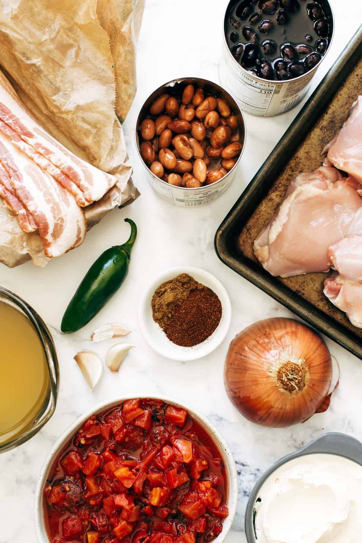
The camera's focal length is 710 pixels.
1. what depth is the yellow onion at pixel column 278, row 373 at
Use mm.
494 mm
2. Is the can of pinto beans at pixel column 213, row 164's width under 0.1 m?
yes
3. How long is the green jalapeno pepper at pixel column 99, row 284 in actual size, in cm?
9.5 cm
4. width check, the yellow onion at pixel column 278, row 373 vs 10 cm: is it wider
no
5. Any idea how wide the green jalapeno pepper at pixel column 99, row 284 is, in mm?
25 mm
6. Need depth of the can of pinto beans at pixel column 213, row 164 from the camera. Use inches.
20.4 in
